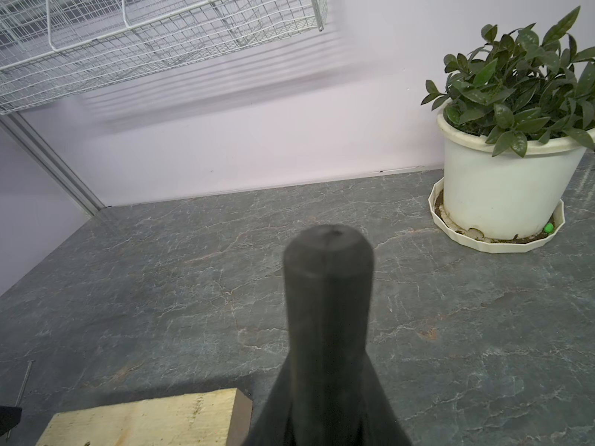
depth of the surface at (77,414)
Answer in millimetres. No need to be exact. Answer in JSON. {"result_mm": 284}
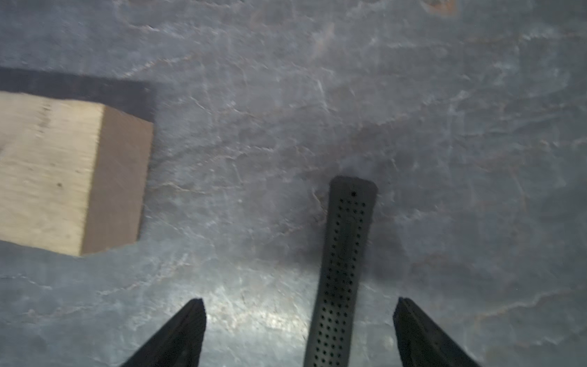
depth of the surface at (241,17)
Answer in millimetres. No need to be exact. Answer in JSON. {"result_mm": 164}
